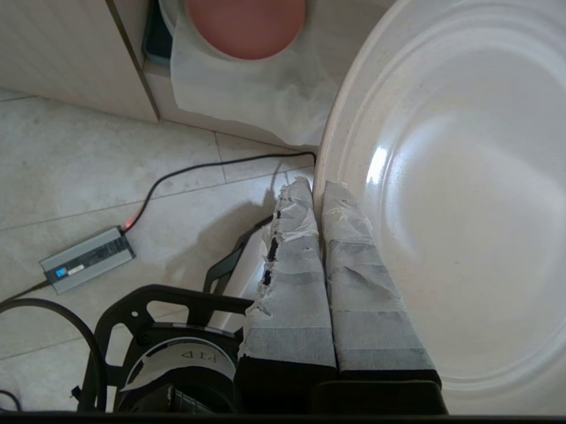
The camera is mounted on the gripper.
Query: Who's closer to the camera, the tiled floor seen at 25,158 or the surface at 127,28? Reply in plain English.
Result: Going with the surface at 127,28.
Query: Who's closer to the camera, the surface at 73,137 or the plate seen at 496,200? Reply in plain English.
Result: Going with the plate seen at 496,200.
Query: Who's closer to the camera, the surface at 473,144 or the surface at 84,62? Reply in plain English.
Result: Going with the surface at 473,144.
Query: Who's closer to the camera, the surface at 499,67 or the surface at 26,118? Reply in plain English.
Result: Going with the surface at 499,67.
Query: Please give distance of the plate seen at 496,200 from the tiled floor seen at 25,158. Round it. Reply in plain English.
Result: The distance is about 118 cm.
Query: Find the depth of the surface at 421,23. Round it. Reply in plain English.
Result: That's 14 cm.
